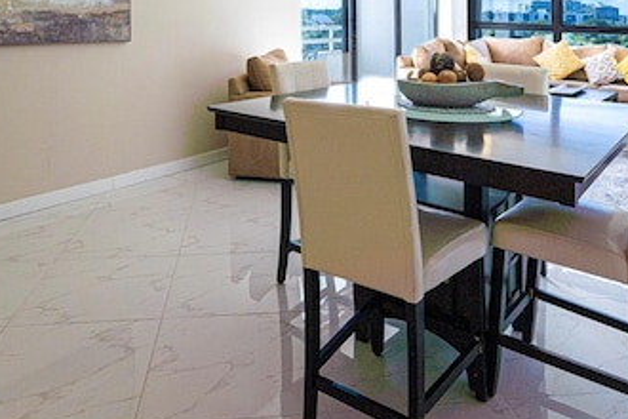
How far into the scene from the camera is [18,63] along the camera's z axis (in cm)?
415

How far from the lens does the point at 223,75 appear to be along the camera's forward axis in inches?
222

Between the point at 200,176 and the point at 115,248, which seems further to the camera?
the point at 200,176

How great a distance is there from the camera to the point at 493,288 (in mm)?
2169

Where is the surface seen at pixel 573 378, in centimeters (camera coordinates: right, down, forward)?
(90, 58, 237)

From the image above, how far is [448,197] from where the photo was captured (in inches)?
96.7

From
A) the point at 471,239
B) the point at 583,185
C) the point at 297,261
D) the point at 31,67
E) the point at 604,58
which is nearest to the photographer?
the point at 583,185

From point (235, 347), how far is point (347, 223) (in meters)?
0.94

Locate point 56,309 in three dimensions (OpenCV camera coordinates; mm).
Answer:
(-1119, 426, 2932)

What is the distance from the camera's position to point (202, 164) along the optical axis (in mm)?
5551

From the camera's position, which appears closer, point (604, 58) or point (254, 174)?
point (254, 174)

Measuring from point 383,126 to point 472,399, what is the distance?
3.51ft

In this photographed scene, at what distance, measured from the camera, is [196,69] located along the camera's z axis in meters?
5.38

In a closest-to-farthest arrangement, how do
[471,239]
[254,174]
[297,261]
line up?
[471,239] → [297,261] → [254,174]

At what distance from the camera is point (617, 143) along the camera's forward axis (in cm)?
200

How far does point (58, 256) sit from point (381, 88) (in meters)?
1.93

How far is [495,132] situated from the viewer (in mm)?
2122

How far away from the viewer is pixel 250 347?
8.46ft

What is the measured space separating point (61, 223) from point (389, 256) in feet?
9.54

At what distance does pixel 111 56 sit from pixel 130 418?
3210mm

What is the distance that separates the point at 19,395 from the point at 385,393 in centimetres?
122

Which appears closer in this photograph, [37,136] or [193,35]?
[37,136]

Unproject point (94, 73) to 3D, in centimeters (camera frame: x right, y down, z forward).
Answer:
(-155, -97, 461)
